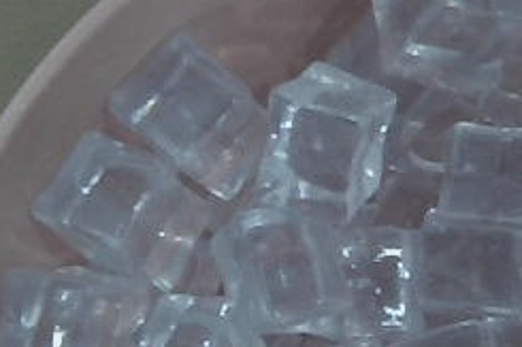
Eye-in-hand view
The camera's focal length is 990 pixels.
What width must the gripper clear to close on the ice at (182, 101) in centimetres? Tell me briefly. Roughly 2.0 centimetres.
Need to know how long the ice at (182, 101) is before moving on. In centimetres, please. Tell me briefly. It measures roughly 3.0 centimetres.
